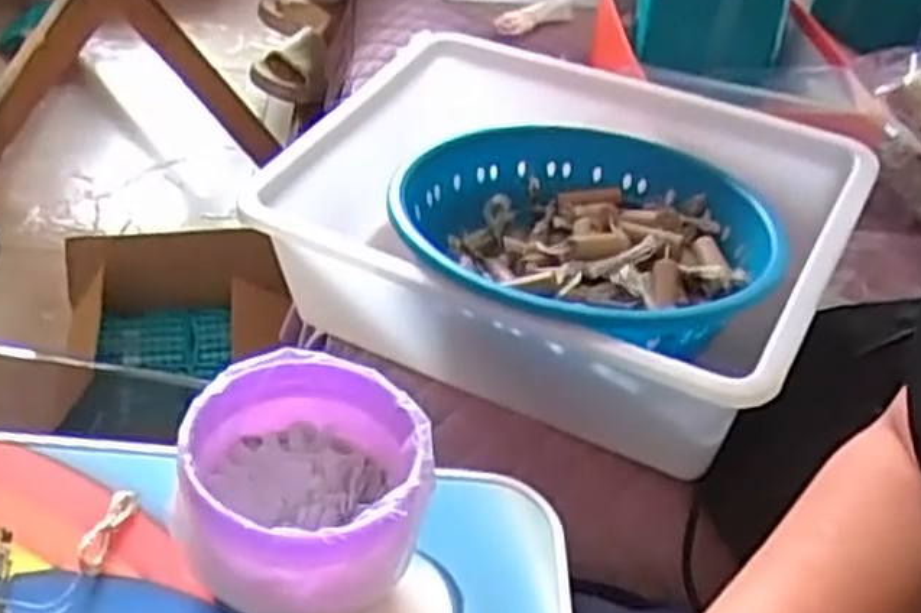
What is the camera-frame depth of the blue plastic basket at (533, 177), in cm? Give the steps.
Edges: (399, 169), (775, 287)
Real size across the view: about 27.6 cm
Size in pixels = sqrt((775 - 399)^2 + (287 - 169)^2) = 394 px
Focal length: about 990 px
Depth = focal length * real size / size in pixels = 990 * 27.6 / 394 = 69.4 cm
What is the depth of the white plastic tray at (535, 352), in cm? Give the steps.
Edges: (264, 167), (786, 377)
Real size across the view: about 40.9 cm
Size in pixels = sqrt((786 - 264)^2 + (377 - 167)^2) = 563 px
Depth = focal length * real size / size in pixels = 990 * 40.9 / 563 = 71.9 cm
